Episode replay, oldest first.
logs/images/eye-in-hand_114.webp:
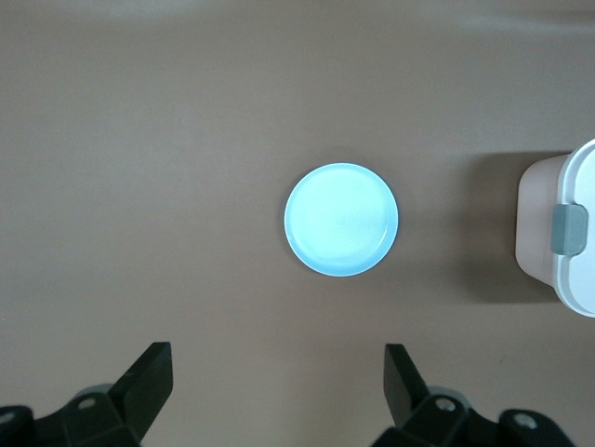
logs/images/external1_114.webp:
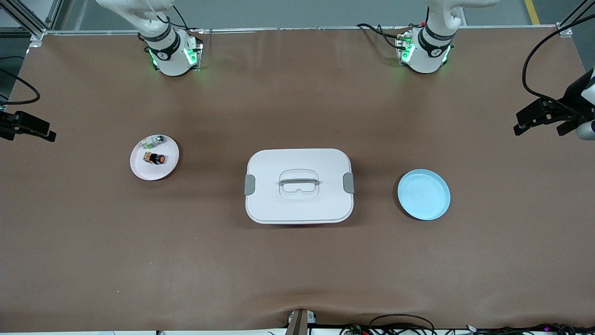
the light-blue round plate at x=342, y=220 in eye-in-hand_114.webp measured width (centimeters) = 19
